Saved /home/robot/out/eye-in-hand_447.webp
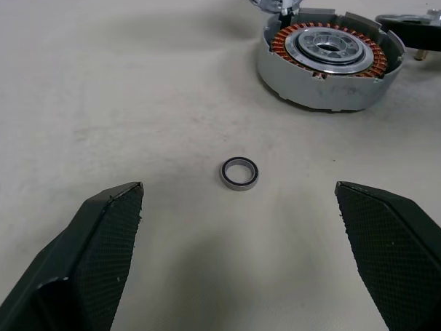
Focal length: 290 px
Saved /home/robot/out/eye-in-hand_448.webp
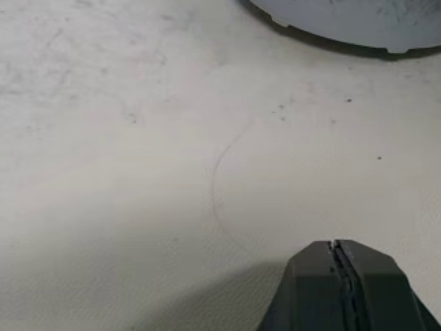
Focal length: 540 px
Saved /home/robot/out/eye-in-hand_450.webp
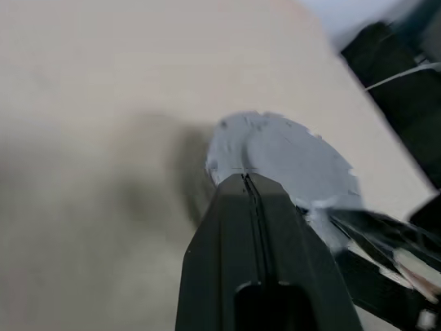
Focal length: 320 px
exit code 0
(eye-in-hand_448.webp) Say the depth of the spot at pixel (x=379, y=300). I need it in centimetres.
6.8 cm
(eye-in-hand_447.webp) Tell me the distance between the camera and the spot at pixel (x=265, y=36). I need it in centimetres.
19.9 cm
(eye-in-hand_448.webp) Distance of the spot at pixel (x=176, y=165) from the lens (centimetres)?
12.3 cm
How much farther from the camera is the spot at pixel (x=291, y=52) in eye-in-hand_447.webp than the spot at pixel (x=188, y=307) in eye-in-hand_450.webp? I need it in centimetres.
13.4 cm
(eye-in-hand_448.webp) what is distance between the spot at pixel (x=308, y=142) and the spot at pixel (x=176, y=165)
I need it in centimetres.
3.3 cm
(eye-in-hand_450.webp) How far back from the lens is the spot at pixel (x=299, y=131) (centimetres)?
18.4 cm
